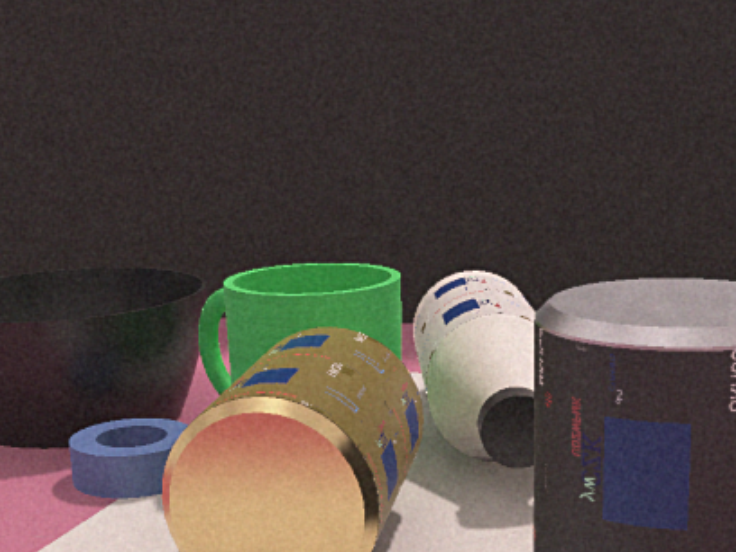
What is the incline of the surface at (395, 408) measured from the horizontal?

64°

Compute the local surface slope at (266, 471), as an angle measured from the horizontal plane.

90°

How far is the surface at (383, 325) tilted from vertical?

1°

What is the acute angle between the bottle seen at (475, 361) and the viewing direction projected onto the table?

1°

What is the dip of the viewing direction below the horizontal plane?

10°

